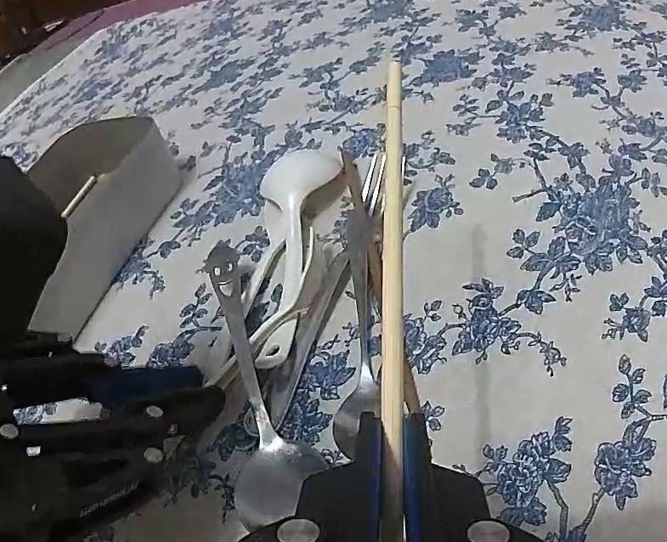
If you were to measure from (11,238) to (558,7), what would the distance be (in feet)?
1.78

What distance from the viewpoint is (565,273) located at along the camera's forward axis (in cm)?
24.5

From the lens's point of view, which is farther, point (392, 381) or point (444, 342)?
point (444, 342)

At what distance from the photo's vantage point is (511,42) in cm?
42.2

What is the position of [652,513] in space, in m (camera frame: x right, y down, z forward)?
(0.122, 0.093, 0.158)

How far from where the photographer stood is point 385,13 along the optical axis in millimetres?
529

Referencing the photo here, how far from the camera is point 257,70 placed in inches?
19.48

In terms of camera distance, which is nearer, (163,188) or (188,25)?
(163,188)

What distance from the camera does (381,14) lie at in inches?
20.77

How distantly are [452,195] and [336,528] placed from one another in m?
0.25

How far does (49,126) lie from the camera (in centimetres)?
58.1

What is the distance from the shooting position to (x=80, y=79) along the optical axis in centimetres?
67.1

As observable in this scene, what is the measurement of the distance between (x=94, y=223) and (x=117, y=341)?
0.254 feet

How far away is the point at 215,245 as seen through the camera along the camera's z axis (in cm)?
32.7

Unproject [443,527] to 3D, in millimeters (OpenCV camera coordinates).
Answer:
(18, 44, 80)

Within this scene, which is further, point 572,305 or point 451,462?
point 572,305

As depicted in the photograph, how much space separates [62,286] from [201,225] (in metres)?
0.10
